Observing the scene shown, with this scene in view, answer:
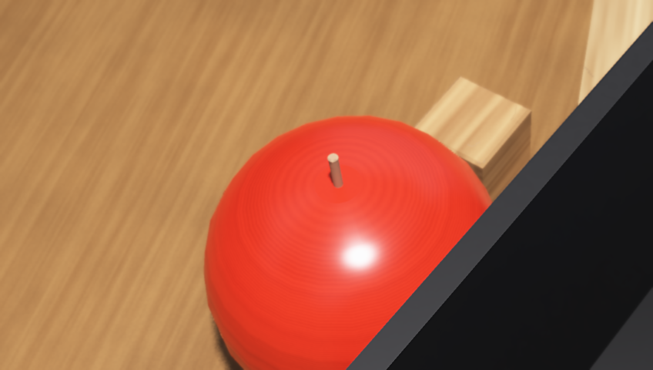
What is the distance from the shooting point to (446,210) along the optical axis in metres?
0.261

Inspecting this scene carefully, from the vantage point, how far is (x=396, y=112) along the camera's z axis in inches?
14.48

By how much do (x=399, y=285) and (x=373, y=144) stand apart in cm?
3.7

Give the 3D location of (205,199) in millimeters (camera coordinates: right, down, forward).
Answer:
(-39, 5, 357)

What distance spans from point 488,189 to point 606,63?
2.84 inches

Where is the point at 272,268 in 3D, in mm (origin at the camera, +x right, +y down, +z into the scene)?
(-13, 20, 257)

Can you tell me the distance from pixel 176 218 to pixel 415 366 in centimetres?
17.8

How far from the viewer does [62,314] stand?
0.337 metres

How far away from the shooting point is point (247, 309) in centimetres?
26.2

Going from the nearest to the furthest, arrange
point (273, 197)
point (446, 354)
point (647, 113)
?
point (446, 354), point (647, 113), point (273, 197)

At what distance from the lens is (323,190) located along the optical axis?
261 millimetres

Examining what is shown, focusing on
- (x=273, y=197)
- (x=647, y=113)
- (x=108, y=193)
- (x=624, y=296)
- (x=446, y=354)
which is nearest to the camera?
(x=446, y=354)

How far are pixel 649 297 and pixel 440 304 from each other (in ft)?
0.479

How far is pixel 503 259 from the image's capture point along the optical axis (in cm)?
19.8

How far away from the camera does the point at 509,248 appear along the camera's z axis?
198 mm

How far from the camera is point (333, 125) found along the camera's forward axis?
27.9 centimetres

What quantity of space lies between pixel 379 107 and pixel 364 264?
0.126 m

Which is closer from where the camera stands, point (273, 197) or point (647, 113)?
point (647, 113)

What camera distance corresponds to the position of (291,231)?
0.257 metres

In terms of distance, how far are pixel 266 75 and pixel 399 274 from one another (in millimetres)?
151

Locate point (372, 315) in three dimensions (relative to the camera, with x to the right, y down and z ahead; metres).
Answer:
(0.011, 0.030, 0.252)

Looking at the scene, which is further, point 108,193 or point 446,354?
point 108,193
